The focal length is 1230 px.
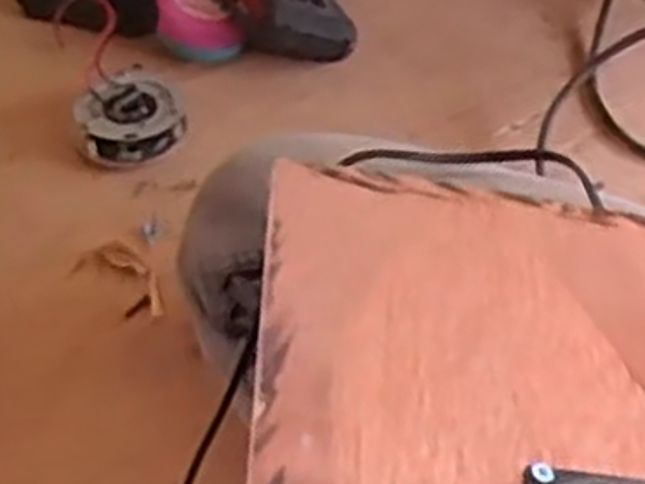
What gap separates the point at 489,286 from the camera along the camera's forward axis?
0.453m

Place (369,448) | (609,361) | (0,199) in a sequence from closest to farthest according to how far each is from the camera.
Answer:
(369,448) → (609,361) → (0,199)

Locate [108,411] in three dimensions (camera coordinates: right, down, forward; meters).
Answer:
(-0.111, 0.088, 0.647)

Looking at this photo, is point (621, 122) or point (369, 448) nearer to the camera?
point (369, 448)

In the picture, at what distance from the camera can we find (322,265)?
0.442 meters

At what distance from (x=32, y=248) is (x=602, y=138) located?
359 mm

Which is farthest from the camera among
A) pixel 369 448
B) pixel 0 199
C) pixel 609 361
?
pixel 0 199

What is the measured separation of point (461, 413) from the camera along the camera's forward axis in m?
0.399

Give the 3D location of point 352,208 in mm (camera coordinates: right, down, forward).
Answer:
(11, -13, 471)

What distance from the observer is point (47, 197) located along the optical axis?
75.4 cm

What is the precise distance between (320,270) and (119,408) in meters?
0.246

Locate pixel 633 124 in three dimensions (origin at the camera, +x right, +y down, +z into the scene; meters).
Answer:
(0.203, -0.076, 0.798)

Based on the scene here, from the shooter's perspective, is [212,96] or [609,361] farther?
[212,96]

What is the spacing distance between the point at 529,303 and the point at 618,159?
0.348 meters

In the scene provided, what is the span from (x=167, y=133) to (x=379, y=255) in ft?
1.142

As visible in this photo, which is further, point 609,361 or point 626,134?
point 626,134

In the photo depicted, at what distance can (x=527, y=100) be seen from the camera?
32.09 inches

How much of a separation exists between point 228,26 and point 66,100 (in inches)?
4.62

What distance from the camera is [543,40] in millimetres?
857

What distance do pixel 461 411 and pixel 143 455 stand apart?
0.267 metres

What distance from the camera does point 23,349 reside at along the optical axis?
68.1cm

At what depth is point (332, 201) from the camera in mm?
471

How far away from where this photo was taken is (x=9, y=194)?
2.483 ft
